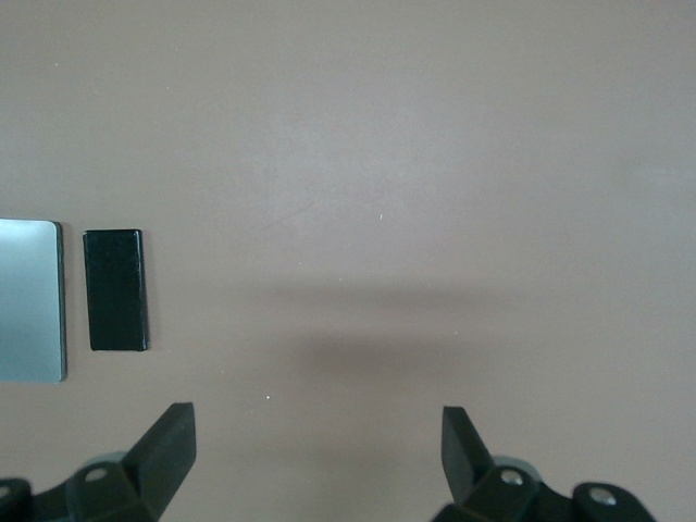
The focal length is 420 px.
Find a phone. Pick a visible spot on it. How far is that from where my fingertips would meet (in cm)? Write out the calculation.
Where the fingertips would meet: pixel (323, 415), depth ≈ 16.4 cm
Phone: pixel (114, 266), depth ≈ 53.1 cm
Ahead = object depth - fingertip depth = 53.1 - 16.4 = 36.7 cm
Right of the fingertips ≈ -28.9 cm
Down from the fingertips ≈ -5.4 cm
Total distance = sqrt(ahead^2 + right^2 + down^2) = sqrt(36.7^2 + (-28.9)^2 + (-5.4)^2) = 47.0 cm
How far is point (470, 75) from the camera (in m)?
0.51
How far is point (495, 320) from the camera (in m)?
0.54
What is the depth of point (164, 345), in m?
0.55
